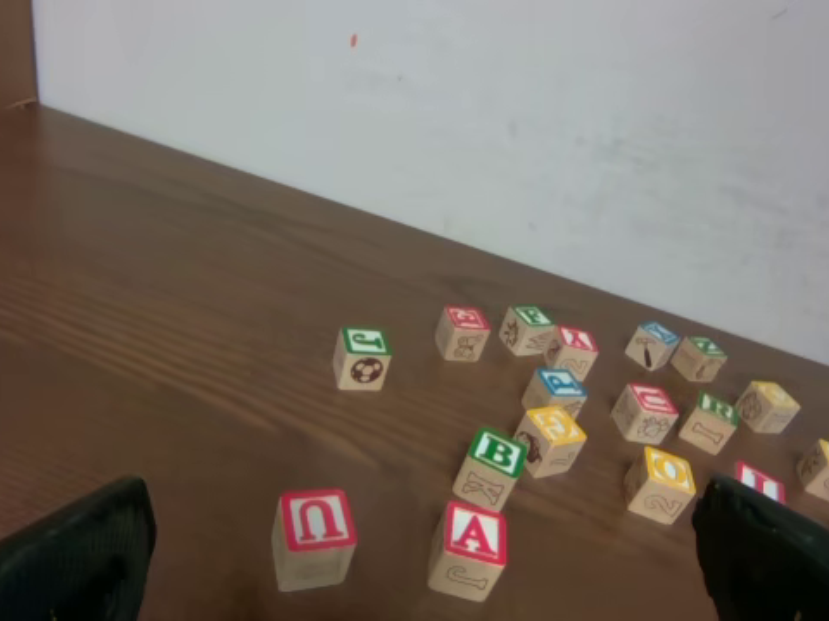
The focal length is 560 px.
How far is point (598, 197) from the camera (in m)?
0.580
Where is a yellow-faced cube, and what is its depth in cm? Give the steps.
Location: (660, 485)
Endpoints: (647, 518), (672, 455)
Size in pixels = sqrt((672 - 647)^2 + (518 - 455)^2) = 68 px
Real size ≈ 4.2 cm
Distance = focal length * real size / size in pixels = 560 * 4.2 / 68 = 34.6 cm
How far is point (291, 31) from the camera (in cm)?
56.3
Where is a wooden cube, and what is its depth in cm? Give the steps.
Location: (315, 540)
Endpoints: (308, 492), (320, 586)
Size in pixels = sqrt((320 - 308)^2 + (586 - 492)^2) = 95 px
Real size ≈ 4.1 cm
Distance = focal length * real size / size in pixels = 560 * 4.1 / 95 = 24.2 cm
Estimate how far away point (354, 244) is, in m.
0.557
